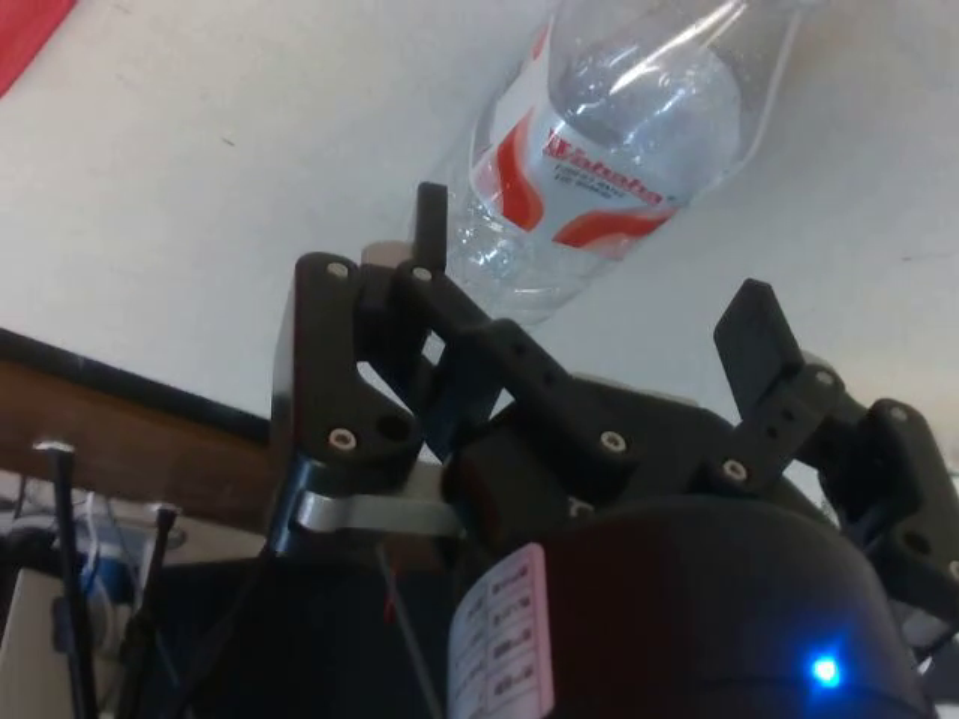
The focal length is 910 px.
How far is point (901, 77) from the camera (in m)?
0.287
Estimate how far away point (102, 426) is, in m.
0.869
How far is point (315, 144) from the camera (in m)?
0.350
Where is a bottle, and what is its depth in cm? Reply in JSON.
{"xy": [637, 101], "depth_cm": 23.6}
